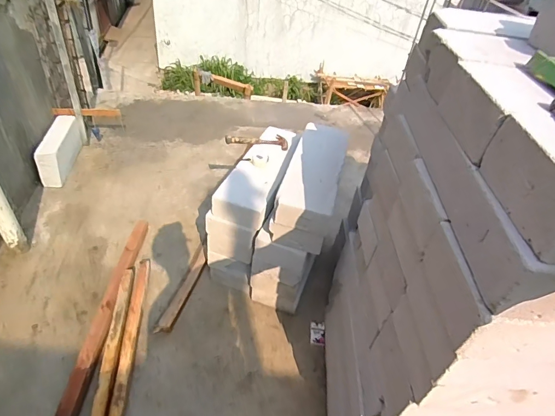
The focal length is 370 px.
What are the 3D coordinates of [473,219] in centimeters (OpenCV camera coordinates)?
(30.0, 1.8, 56.7)

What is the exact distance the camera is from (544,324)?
508 mm

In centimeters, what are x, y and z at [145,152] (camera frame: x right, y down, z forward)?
(-89.3, -37.5, 250.7)

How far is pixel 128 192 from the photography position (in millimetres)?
2188

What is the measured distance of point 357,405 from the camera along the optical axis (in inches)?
40.14

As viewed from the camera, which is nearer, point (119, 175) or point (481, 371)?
point (481, 371)

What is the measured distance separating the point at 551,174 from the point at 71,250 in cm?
188.9

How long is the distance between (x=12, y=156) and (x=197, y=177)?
3.035 feet

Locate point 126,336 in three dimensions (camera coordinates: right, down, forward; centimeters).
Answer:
(-56.2, 47.8, 138.3)

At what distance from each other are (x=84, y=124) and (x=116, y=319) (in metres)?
1.51

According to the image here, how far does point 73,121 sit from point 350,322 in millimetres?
2081

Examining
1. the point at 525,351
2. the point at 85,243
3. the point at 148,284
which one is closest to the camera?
the point at 525,351

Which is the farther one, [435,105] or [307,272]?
[307,272]

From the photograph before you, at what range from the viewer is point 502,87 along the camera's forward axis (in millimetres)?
603

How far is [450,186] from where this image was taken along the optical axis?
664 millimetres

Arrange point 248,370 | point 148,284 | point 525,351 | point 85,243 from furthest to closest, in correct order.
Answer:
point 85,243 → point 148,284 → point 248,370 → point 525,351

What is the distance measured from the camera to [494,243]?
1.649ft

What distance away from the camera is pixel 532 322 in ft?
1.65

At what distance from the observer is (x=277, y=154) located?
167.0 cm

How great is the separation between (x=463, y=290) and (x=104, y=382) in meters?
1.18

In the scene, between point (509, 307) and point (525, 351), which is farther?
point (525, 351)

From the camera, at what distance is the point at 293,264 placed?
1426mm

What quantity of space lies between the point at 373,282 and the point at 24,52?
2077 mm
